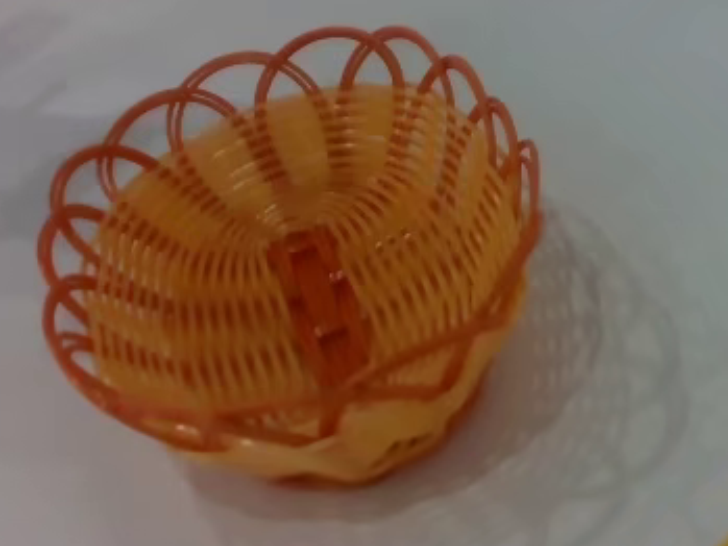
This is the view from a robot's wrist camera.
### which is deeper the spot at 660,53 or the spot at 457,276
spot at 660,53

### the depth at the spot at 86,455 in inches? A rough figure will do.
13

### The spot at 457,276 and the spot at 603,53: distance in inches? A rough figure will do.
5

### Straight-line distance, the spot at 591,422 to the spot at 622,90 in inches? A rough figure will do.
6

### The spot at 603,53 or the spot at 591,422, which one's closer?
spot at 591,422

